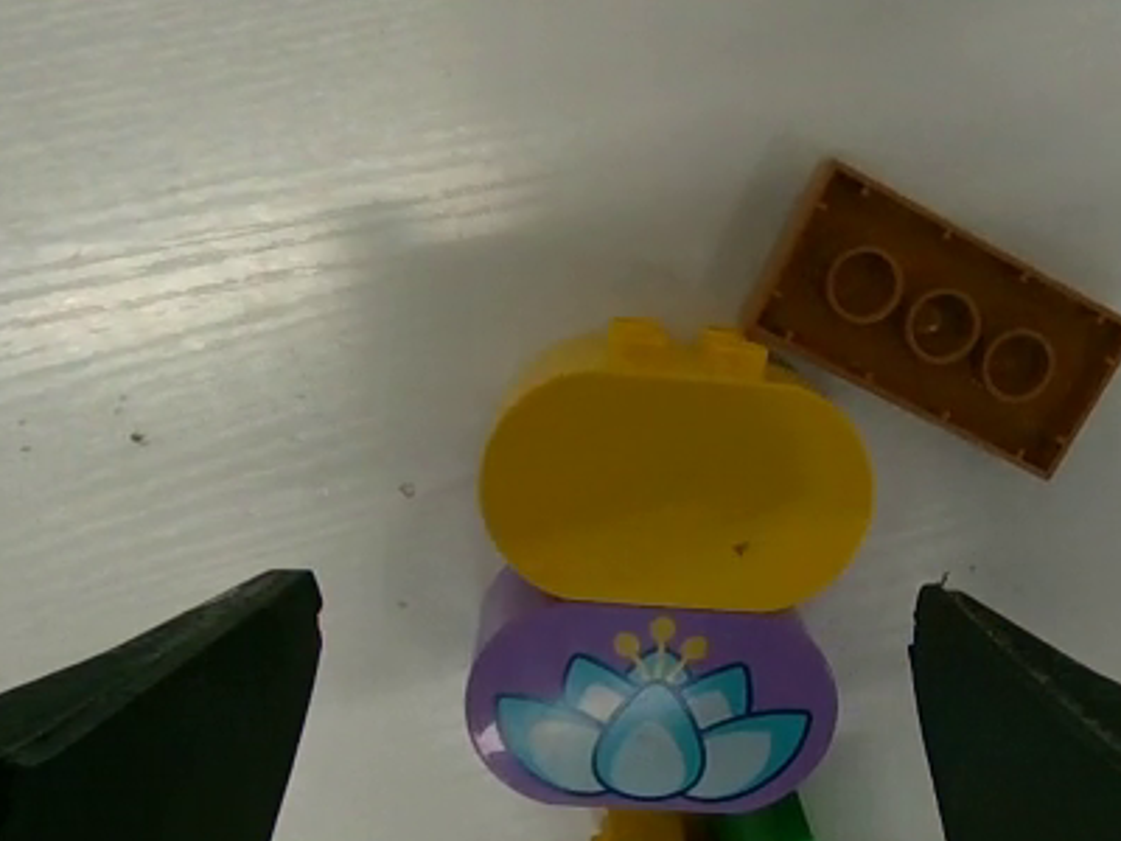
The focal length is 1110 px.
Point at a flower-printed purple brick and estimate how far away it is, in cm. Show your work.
Location: (601, 705)
Opposite edges: (472, 678), (830, 731)
Size in the image = √((830 − 472)² + (731 − 678)²) = 362 px
True size ≈ 6.2 cm
Distance = focal length × true size ÷ size in the image = 1110 × 6.2 ÷ 362 = 19.0 cm
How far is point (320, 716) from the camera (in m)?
0.216
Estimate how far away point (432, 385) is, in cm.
19.9
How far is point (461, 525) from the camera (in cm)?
20.7
